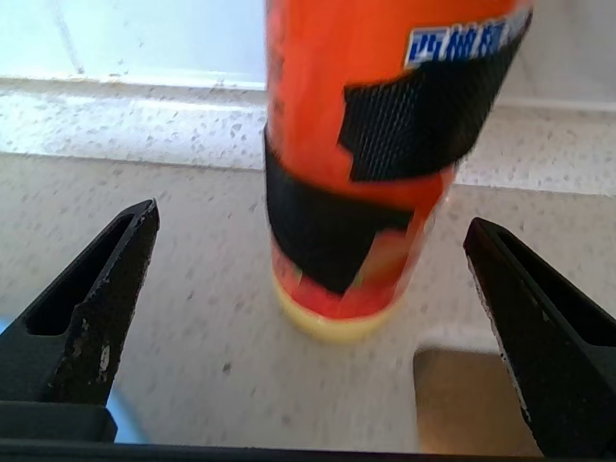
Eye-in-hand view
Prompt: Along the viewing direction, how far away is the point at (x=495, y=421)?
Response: 6 inches

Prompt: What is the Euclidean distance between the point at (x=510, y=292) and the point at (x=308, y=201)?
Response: 2 inches

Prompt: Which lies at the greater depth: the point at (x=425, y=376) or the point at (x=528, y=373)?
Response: The point at (x=425, y=376)

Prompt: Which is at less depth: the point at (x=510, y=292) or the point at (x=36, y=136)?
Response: The point at (x=510, y=292)

